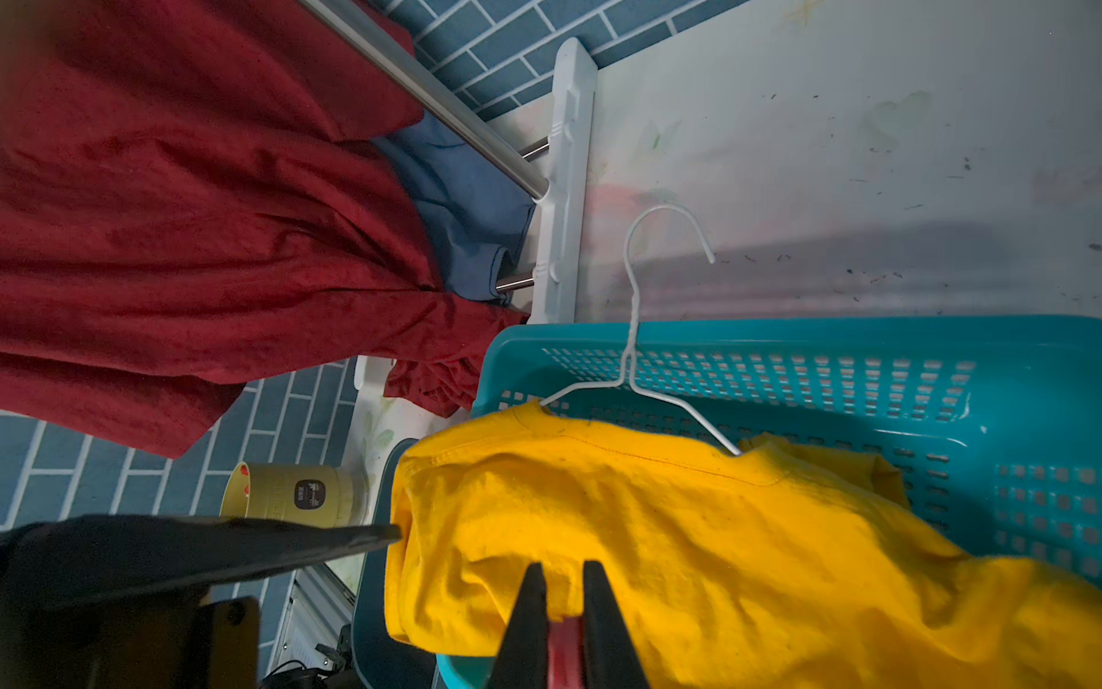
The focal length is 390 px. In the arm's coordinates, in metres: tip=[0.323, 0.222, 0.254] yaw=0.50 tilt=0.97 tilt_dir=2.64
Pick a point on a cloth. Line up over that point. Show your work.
Cloth: at (782, 577)
Going straight down, the gripper lands at: (726, 533)
Offset right in the picture ≈ 0.022 m
Offset up in the picture ≈ -0.018 m
Picture right, in the arm's axes = (cos(yaw), sin(yaw)) = (cos(0.50), sin(0.50)) = (0.878, 0.479)
Picture up, in the arm's axes = (-sin(yaw), cos(yaw)) = (-0.479, 0.878)
Move = offset right · picture right + offset up · picture up = 0.022 · (0.878, 0.479) + (-0.018) · (-0.479, 0.878) = (0.028, -0.005) m
Goal = tip + move = (0.323, 0.222) + (0.028, -0.005) = (0.351, 0.217) m
Distance to move = √(0.028² + (-0.005)²) = 0.028 m
Lined up before the move (within 0.02 m)? 0.028 ≥ 0.02, so no
